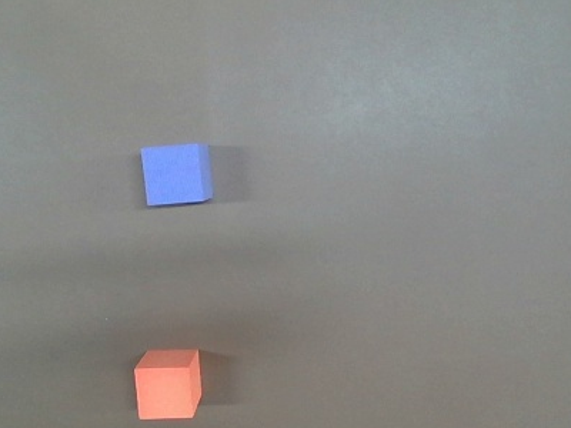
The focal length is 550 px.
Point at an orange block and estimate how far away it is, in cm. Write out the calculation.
Position in the image: (169, 385)
Edge pixels: (167, 350), (167, 418)
Size in pixels = 418 - 350 = 68 px
Real size ≈ 7.9 cm
Depth = focal length × real size / size in pixels = 550 × 7.9 / 68 = 63.9 cm
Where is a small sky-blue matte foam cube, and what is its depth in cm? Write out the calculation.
Position in the image: (176, 170)
Edge pixels: (175, 144), (179, 203)
Size in pixels = √((179 - 175)² + (203 - 144)²) = 59 px
Real size ≈ 6.0 cm
Depth = focal length × real size / size in pixels = 550 × 6.0 / 59 = 55.9 cm
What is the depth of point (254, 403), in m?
0.674
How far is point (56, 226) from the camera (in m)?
0.642
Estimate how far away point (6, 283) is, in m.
0.656
